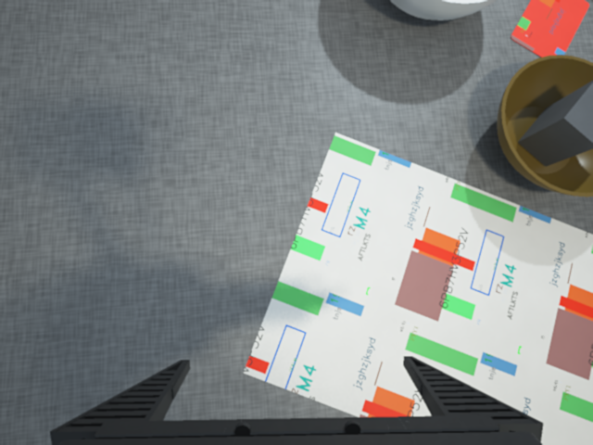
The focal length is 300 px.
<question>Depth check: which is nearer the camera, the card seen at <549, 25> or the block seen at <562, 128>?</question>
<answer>Of the card seen at <549, 25> and the block seen at <562, 128>, the camera is closer to the block.</answer>
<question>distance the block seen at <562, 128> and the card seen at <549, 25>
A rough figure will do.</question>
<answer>Straight-line distance, the block seen at <562, 128> to the card seen at <549, 25>: 6 inches.</answer>
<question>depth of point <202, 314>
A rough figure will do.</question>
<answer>The z-distance from the camera to point <202, 314> is 9 inches.</answer>
